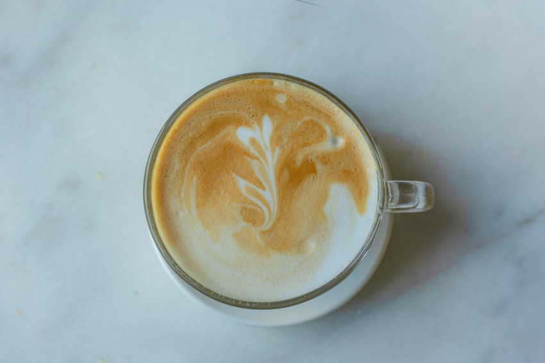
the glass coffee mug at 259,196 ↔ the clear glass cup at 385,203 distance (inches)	2
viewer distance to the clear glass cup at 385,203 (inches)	12
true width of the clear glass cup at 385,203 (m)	0.09
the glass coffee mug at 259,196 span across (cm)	10
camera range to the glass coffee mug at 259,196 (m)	0.31
